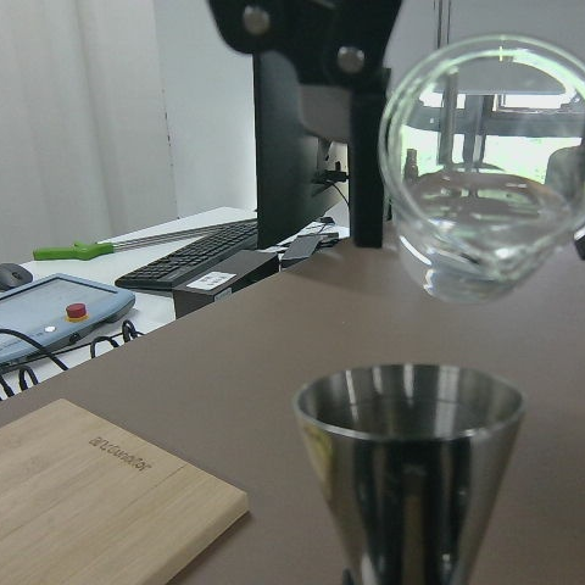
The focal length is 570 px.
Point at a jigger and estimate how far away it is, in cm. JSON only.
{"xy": [408, 441], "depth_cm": 10.0}
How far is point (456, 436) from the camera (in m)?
0.102
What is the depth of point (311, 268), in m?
0.929
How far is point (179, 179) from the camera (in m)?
2.296
